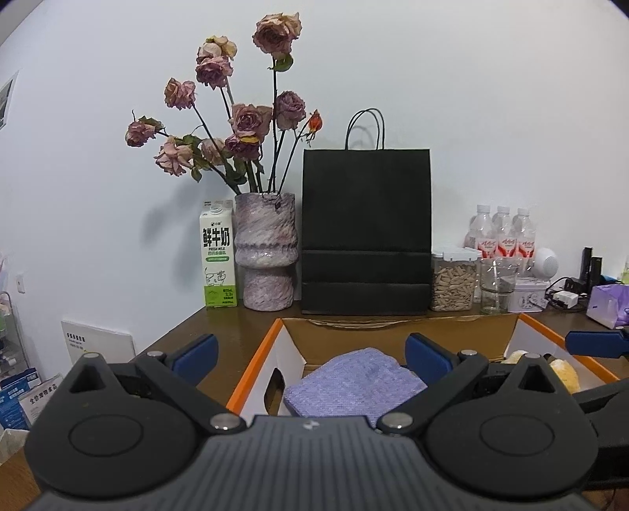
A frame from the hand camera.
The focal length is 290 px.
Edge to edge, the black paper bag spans 25.2 cm.
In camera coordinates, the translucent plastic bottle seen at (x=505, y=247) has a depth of 58.7 cm.
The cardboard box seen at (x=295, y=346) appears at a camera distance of 36.4 cm.
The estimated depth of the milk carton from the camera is 61.0 cm.
